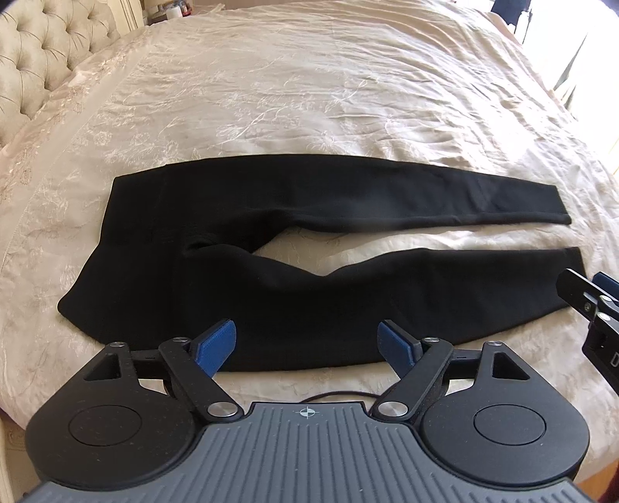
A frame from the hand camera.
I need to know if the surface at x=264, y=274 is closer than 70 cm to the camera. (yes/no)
Yes.
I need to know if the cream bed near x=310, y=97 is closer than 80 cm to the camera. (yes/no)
Yes.
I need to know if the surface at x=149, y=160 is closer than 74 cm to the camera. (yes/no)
Yes.
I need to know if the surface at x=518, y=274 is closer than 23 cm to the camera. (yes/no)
No.
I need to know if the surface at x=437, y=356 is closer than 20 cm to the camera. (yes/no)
Yes.
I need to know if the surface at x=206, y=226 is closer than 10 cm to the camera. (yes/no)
No.
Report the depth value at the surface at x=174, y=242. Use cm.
36.3
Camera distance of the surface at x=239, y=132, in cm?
48.3
